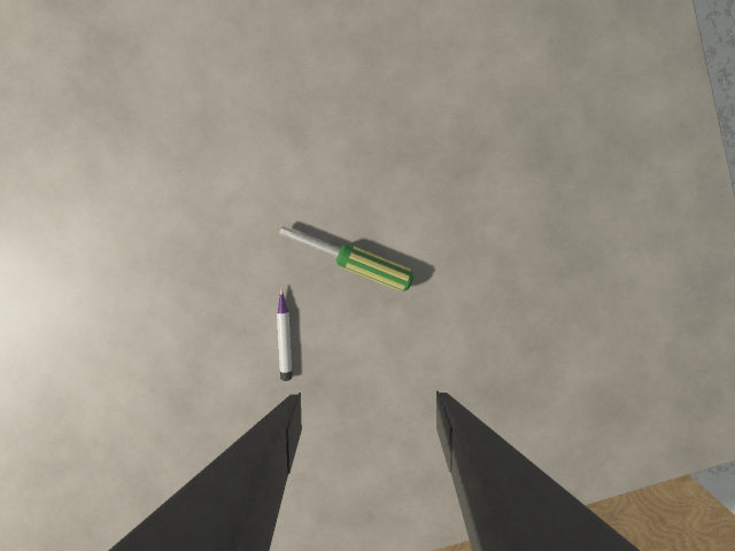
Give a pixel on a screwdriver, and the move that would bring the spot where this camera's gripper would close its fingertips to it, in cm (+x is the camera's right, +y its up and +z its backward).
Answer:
[360,262], offset (-0.7, 5.3, -28.4)

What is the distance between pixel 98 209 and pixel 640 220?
0.49 m

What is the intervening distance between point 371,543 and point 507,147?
411mm

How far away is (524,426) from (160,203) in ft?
1.32

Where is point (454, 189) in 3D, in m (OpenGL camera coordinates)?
(0.078, 0.077, -0.445)

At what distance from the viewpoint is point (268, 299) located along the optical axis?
18.24 inches

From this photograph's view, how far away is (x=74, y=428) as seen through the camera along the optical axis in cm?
48.6

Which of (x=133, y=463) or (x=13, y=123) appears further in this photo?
(x=133, y=463)

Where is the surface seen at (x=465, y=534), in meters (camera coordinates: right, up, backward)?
(0.100, -0.263, -0.505)

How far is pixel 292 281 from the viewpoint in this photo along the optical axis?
46.0 centimetres

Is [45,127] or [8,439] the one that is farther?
[8,439]

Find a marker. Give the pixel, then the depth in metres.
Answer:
(284,339), 0.458 metres

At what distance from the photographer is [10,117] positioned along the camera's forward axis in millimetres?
436

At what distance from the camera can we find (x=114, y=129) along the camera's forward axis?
1.434 ft

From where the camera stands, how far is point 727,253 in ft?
1.49

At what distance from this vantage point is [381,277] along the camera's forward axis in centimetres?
43.9

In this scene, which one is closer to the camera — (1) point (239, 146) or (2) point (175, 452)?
(1) point (239, 146)

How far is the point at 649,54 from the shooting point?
425 mm

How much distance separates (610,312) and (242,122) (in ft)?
1.24
